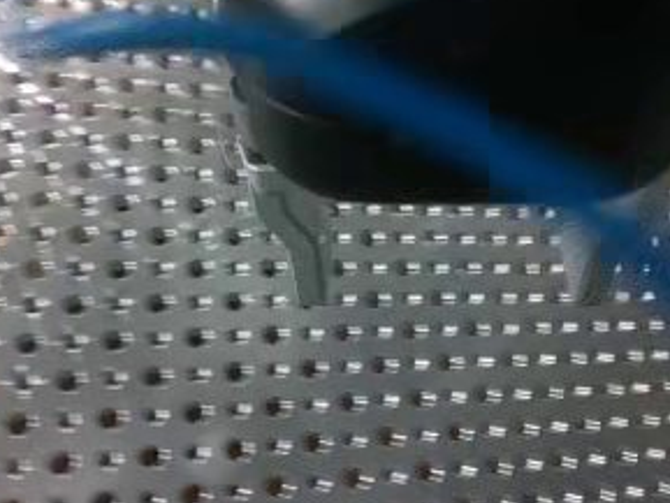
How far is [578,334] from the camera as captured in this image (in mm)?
300

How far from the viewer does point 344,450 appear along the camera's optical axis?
0.26 m

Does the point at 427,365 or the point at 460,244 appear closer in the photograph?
the point at 427,365

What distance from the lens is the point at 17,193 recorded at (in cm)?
28.0

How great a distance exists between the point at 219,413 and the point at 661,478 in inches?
7.09

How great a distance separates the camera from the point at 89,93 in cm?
30.4

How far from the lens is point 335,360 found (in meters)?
0.28

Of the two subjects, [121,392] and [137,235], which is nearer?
[121,392]

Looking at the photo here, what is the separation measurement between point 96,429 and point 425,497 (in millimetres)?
120

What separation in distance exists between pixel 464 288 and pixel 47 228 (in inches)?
6.56

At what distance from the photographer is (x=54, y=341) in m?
0.26

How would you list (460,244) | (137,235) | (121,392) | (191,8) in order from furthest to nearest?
1. (191,8)
2. (460,244)
3. (137,235)
4. (121,392)

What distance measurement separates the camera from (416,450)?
0.873 feet

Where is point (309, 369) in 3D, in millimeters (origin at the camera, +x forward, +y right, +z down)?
(275, -10, 46)

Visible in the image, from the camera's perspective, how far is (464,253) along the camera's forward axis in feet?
1.01

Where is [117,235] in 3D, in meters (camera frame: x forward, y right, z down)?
(0.281, -0.084, -0.006)

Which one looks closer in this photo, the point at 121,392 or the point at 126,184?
the point at 121,392

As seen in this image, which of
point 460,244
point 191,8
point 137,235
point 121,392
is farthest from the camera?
point 191,8

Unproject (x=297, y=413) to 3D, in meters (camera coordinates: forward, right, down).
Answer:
(0.264, -0.014, 0.061)

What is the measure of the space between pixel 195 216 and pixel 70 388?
0.08 m

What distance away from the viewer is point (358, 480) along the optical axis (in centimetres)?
25.9

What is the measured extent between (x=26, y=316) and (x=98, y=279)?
2.7 cm
